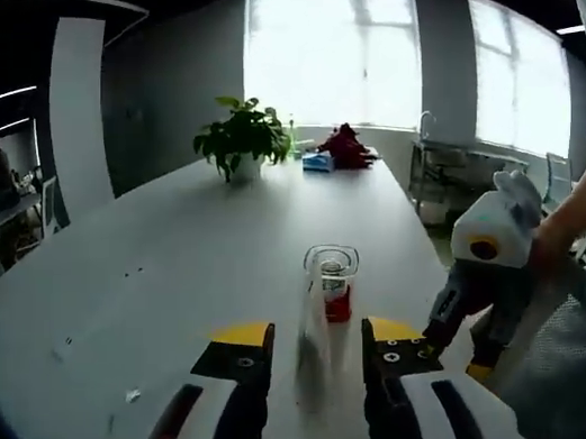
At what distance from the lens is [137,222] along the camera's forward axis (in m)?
0.628

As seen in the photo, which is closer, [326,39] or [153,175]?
[326,39]

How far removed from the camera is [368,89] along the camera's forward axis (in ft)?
6.482

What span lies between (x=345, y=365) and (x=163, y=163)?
10.079 feet

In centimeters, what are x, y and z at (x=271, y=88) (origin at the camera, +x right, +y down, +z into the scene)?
(-23.4, -133.9, 216.6)

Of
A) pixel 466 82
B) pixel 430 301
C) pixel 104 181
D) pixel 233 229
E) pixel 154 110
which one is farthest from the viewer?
pixel 154 110

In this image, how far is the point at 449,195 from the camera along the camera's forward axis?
1.912m

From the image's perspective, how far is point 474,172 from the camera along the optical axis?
5.781ft

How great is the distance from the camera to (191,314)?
0.322 m

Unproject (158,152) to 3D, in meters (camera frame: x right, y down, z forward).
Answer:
(-1.730, -0.838, 2.598)

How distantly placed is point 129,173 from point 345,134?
10.201ft

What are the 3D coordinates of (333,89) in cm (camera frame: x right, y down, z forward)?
(38.3, -127.2, 205.3)

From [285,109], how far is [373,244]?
2120mm

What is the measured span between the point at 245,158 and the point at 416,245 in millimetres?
678

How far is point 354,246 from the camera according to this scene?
486 millimetres

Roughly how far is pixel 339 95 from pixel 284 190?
1.723m

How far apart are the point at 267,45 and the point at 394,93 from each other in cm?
139.2

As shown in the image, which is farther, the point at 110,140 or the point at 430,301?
the point at 110,140

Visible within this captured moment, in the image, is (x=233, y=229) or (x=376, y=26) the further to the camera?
(x=376, y=26)

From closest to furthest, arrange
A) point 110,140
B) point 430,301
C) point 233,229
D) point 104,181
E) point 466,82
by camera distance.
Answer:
1. point 430,301
2. point 233,229
3. point 466,82
4. point 104,181
5. point 110,140

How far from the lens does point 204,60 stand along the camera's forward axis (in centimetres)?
207.0

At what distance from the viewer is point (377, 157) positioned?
1.312 meters

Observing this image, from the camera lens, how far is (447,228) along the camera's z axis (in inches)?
81.10
